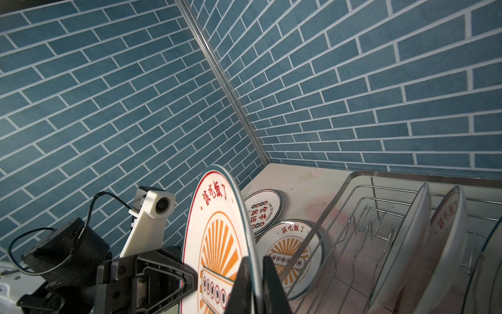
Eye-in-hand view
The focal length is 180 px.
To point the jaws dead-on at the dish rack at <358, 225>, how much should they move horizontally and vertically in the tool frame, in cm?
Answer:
Move 24.6 cm right and 21.9 cm down.
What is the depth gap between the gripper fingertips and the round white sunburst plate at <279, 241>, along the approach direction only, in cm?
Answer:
28.5 cm in the pointing direction.
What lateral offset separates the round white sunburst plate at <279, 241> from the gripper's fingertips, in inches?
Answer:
2.8 in right or so.
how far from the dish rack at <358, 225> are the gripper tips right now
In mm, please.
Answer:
412 mm from the fingertips.
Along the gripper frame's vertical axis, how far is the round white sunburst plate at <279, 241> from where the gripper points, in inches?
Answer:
Move 12.2 in down.
